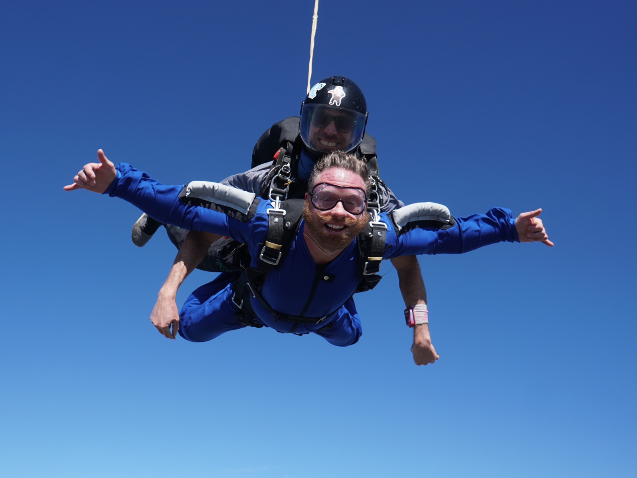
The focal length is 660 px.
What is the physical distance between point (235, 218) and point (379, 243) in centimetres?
88

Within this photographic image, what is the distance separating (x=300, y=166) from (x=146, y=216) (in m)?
1.44

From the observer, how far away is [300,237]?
400cm

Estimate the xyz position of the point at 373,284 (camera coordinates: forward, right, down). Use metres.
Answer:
(4.32, 0.36, 0.29)

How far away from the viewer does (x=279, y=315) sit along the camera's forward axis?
447cm

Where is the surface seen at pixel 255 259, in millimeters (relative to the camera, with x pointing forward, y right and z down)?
(4089, -395, 128)

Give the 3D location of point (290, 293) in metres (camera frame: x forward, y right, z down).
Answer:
(4.22, -0.18, 0.35)

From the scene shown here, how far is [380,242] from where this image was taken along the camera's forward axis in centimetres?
397

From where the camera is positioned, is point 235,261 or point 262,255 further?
point 235,261

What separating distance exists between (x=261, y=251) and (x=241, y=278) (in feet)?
2.45

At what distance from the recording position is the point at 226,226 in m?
3.96

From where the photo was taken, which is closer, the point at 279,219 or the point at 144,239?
the point at 279,219

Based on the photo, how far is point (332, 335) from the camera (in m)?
5.27

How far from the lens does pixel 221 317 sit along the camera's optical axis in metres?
5.02

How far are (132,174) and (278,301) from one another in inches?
50.2

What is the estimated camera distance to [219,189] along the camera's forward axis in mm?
3838

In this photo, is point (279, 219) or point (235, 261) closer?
point (279, 219)

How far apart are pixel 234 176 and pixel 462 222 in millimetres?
1627

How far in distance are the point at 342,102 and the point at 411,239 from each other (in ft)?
3.44

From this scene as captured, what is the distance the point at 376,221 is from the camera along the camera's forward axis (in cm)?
400

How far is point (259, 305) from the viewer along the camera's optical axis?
14.8 ft
